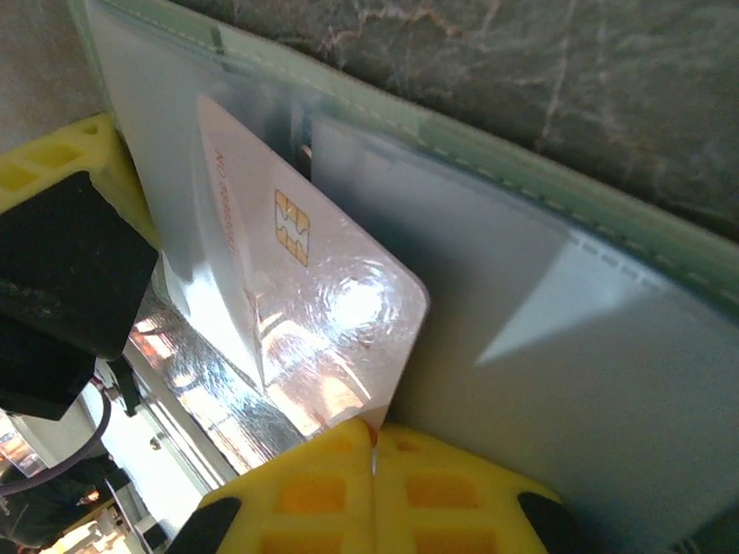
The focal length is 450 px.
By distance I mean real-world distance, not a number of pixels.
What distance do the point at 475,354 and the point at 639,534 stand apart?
34 millimetres

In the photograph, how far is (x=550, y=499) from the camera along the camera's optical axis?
6.2 cm

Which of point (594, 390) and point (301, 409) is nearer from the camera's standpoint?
point (594, 390)

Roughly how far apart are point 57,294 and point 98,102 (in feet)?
0.23

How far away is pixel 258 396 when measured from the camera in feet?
0.51

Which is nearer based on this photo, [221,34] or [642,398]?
[642,398]

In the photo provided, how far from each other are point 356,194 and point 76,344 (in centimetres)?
9.6

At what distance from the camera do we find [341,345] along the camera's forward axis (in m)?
0.09

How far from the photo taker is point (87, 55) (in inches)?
5.27

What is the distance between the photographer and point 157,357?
0.793 feet

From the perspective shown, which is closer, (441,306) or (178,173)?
(441,306)

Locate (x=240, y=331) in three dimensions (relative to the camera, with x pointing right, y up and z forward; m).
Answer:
(-0.036, -0.016, 0.122)

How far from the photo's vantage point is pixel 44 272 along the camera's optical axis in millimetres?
102

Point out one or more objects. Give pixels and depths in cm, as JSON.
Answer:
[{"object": "opened card holder", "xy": [554, 346], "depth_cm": 6.0}, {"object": "pinkish credit card", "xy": [300, 287], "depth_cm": 8.7}]

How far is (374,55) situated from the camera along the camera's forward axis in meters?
0.06

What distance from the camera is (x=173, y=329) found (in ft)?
0.64

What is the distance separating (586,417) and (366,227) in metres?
0.04

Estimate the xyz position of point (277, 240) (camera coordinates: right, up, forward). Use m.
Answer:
(-0.018, 0.006, 0.086)
